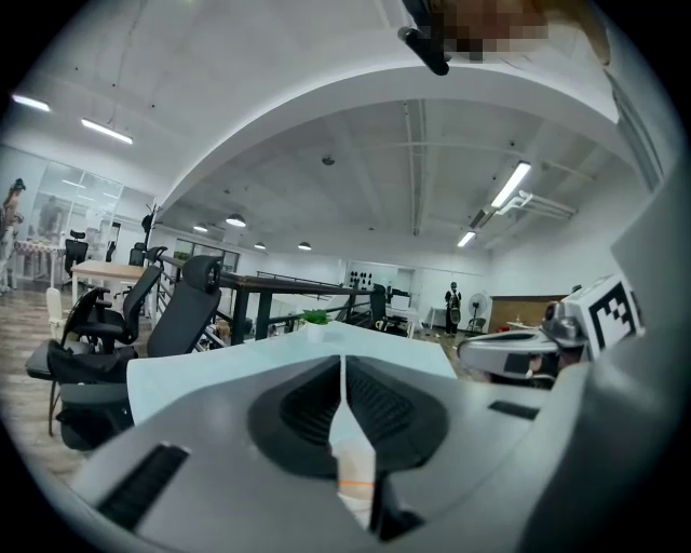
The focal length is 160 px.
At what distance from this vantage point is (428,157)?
2218 mm

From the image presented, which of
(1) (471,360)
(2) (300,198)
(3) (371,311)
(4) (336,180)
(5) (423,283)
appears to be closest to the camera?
(1) (471,360)

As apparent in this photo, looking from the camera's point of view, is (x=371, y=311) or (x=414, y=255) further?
(x=414, y=255)

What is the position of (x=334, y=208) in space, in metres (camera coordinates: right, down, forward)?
(-0.331, -2.094, 4.871)

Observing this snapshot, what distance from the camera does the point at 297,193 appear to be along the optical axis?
165.63 inches

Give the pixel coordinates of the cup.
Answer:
(353, 477)

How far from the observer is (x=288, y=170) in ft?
10.781

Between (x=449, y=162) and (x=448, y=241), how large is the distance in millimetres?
3249

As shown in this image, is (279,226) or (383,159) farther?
(279,226)

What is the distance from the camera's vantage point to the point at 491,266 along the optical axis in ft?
14.855

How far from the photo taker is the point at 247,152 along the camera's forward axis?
2.658 m

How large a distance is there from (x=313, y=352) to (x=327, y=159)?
101.72 inches

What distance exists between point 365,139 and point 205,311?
320.3 cm

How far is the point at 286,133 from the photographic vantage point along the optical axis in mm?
2272

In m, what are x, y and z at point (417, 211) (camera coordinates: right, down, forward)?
(1.990, -1.779, 4.085)

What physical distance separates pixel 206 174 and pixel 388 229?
16.278 ft

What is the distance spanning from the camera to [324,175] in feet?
11.208

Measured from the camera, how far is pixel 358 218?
17.276ft
